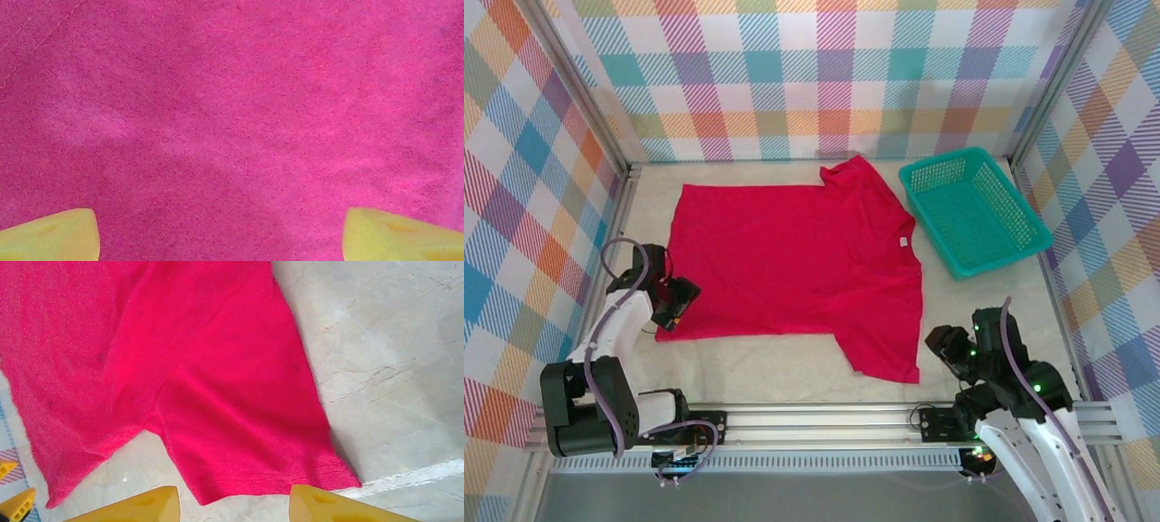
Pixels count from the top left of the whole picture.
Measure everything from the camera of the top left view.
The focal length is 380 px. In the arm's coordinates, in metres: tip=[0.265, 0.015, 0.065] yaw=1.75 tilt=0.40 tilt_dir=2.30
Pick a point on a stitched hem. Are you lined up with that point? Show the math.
Stitched hem: pixel (60, 17)
Spot straight below the gripper: (174, 151)
Offset right in the picture ≈ -0.033 m
Offset up in the picture ≈ 0.050 m
Picture right, in the arm's axes = (cos(yaw), sin(yaw)) = (cos(1.75), sin(1.75)) = (-0.178, 0.984)
Picture up, in the arm's axes = (-sin(yaw), cos(yaw)) = (-0.984, -0.178)
Move = offset right * picture right + offset up * picture up = -0.033 * (-0.178, 0.984) + 0.050 * (-0.984, -0.178) = (-0.043, -0.041) m
Goal = tip + move = (0.265, 0.015) + (-0.043, -0.041) = (0.222, -0.026) m
Length of the move = sqrt((-0.043)^2 + (-0.041)^2) = 0.059 m
Lined up (within 0.02 m)? 0.059 >= 0.02, so no
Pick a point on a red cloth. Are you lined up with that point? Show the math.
Red cloth: pixel (252, 75)
Spot straight below the gripper: (174, 151)
Offset right in the picture ≈ 0.030 m
Offset up in the picture ≈ 0.027 m
Picture right, in the arm's axes = (cos(yaw), sin(yaw)) = (cos(1.75), sin(1.75)) = (-0.178, 0.984)
Picture up, in the arm's axes = (-sin(yaw), cos(yaw)) = (-0.984, -0.178)
Move = offset right * picture right + offset up * picture up = 0.030 * (-0.178, 0.984) + 0.027 * (-0.984, -0.178) = (-0.032, 0.025) m
Goal = tip + move = (0.265, 0.015) + (-0.032, 0.025) = (0.233, 0.040) m
Length of the move = sqrt((-0.032)^2 + 0.025^2) = 0.041 m
Lined up (within 0.02 m)? 0.041 >= 0.02, so no
